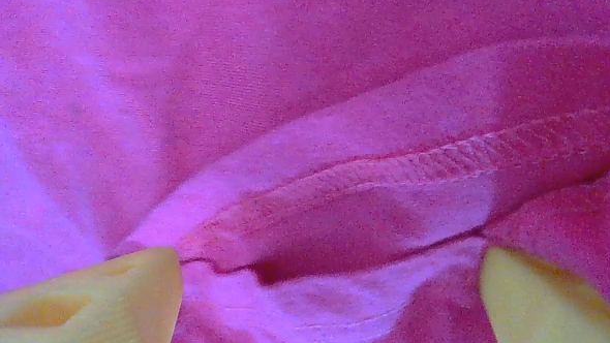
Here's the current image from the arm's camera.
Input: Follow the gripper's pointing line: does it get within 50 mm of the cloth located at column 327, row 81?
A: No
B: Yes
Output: B
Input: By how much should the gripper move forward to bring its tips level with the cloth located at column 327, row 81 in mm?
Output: 17 mm.
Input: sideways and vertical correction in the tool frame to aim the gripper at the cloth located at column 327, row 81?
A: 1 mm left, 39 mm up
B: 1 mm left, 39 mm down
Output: A
